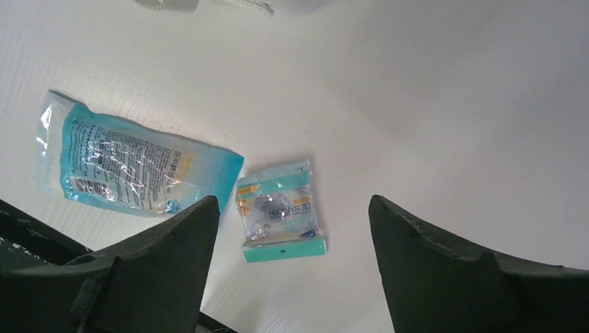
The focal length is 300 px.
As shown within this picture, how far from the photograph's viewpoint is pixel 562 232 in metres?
0.27

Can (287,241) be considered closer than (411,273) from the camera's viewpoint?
No

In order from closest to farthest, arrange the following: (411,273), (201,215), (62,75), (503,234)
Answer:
(411,273) < (201,215) < (62,75) < (503,234)

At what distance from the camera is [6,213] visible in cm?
29.8

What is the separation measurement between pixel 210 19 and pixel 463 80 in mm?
198

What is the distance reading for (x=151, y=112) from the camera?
0.821ft

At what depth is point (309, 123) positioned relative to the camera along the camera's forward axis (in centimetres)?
24.5

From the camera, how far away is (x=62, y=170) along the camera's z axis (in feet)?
0.85

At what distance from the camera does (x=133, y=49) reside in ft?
0.77

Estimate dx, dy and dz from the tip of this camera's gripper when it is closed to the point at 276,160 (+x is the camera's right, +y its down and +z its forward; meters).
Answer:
(-0.016, -0.022, 0.109)

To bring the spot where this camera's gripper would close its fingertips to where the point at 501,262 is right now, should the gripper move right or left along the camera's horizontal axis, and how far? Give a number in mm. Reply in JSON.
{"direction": "right", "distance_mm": 49}

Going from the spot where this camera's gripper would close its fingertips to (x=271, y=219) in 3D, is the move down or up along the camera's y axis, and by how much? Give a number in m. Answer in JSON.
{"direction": "down", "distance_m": 0.029}

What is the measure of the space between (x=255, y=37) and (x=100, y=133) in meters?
0.15

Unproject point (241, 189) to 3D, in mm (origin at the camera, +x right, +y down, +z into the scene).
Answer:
(-47, 19, 249)

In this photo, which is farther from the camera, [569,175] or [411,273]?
[569,175]

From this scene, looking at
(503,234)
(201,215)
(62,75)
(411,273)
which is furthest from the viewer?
(503,234)

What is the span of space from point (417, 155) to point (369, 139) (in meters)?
0.04

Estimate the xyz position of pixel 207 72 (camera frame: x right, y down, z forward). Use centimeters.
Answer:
(-7.1, -7.5, 23.6)

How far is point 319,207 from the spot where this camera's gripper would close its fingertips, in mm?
124

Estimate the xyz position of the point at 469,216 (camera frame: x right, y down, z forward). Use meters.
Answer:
(0.154, 0.044, 0.265)

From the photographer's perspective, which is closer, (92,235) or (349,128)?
(349,128)

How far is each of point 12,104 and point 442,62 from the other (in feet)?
1.17

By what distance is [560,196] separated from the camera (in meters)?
0.25

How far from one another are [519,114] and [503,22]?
0.234 ft

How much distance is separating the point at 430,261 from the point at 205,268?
8.9cm

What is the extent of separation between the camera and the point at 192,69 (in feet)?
0.78

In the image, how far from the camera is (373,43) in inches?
8.75
